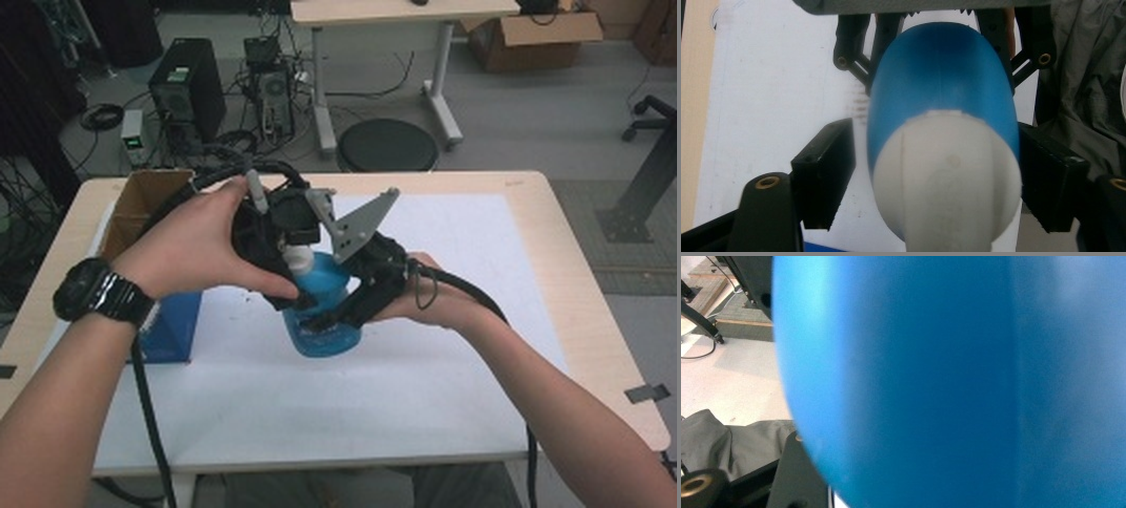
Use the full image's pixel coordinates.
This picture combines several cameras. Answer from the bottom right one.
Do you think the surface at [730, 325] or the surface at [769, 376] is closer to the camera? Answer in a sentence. Measured from the camera, the closer of the surface at [730, 325] and the surface at [769, 376] is the surface at [769, 376].
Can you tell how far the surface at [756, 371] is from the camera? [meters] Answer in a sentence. The distance from the camera to the surface at [756, 371] is 1.15 m.
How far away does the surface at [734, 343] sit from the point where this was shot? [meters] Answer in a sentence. The surface at [734, 343] has a depth from the camera of 1.26 m.
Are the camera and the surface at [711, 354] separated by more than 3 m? no
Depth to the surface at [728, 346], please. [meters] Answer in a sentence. The surface at [728, 346] has a depth from the camera of 1.25 m.
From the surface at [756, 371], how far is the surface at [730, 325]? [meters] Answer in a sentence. The surface at [756, 371] and the surface at [730, 325] sit about 0.40 m from each other.
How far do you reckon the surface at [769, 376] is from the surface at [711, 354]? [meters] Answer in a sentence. distance from the surface at [769, 376] to the surface at [711, 354] is roughly 0.39 m
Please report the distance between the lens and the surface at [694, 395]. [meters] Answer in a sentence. The depth of the surface at [694, 395] is 1.08 m.
